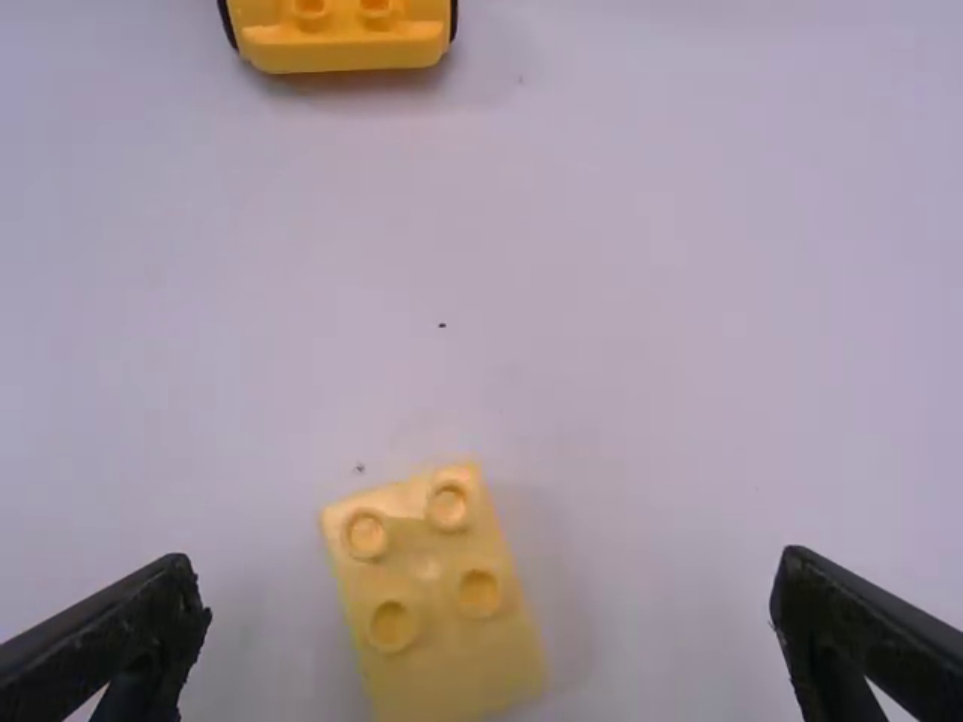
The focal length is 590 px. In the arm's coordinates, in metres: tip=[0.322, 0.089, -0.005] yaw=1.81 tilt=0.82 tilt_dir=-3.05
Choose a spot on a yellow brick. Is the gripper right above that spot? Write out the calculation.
Yellow brick: at (435, 615)
Where the gripper would land: (476, 584)
Gap right in the image ≈ -0.007 m
Gap up in the image ≈ -0.005 m
Image right, in the arm's axes = (cos(yaw), sin(yaw)) = (cos(1.81), sin(1.81)) = (-0.237, 0.972)
Image up, in the arm's axes = (-sin(yaw), cos(yaw)) = (-0.972, -0.237)
Move = gap right × image right + gap up × image up = -0.007 × (-0.237, 0.972) + (-0.005) × (-0.972, -0.237) = (0.007, -0.006) m
Target = tip + move = (0.322, 0.089) + (0.007, -0.006) = (0.329, 0.083) m
Length of the move = √(0.007² + (-0.006)²) = 0.009 m
Lined up (within 0.02 m)? 0.009 < 0.02, so yes
